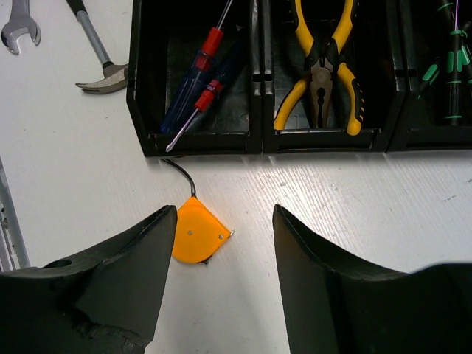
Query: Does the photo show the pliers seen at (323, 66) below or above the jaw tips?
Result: above
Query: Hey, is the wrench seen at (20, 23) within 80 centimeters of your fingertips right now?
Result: yes
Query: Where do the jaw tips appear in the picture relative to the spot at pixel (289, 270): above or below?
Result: above
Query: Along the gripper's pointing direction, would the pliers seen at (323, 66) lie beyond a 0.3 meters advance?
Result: no
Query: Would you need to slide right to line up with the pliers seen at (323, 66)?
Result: yes
